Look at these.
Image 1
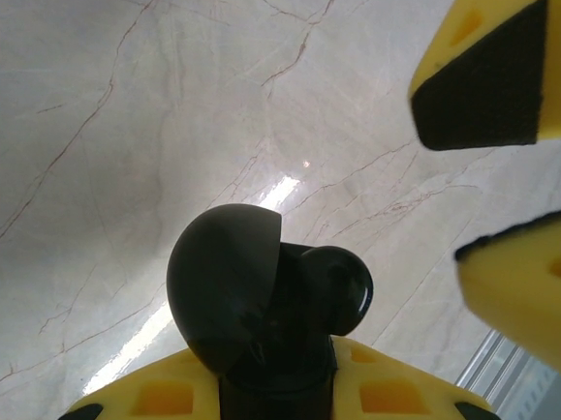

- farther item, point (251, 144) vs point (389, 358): point (251, 144)
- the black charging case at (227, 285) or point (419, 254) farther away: point (419, 254)
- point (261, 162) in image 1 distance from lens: 149 mm
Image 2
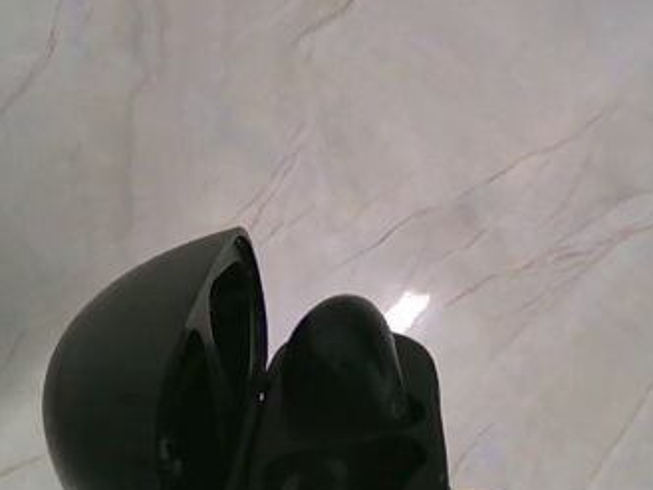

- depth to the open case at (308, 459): 75 mm
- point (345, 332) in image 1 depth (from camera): 70 mm
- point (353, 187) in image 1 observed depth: 176 mm
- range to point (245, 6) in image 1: 135 mm
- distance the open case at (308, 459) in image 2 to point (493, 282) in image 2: 135 mm
